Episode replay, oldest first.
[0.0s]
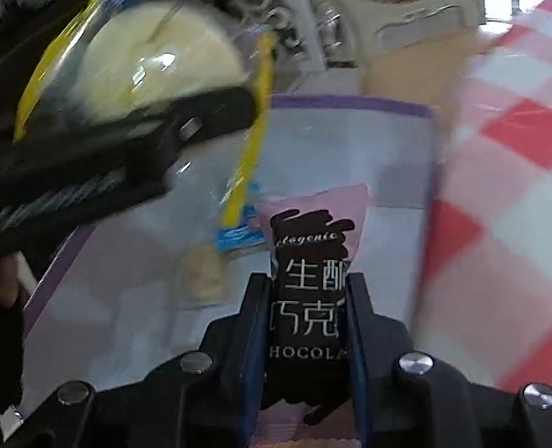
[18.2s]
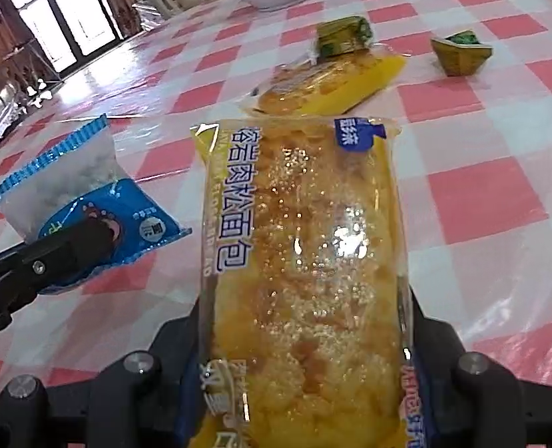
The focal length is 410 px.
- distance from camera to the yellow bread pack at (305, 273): 95 mm
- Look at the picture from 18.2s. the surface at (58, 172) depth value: 183 mm
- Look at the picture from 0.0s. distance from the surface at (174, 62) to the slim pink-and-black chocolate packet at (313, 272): 93 mm
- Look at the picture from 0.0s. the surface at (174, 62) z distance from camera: 142 mm
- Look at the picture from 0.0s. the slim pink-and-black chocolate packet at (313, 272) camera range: 114 mm
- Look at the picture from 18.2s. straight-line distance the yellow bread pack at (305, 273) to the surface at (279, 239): 11 mm
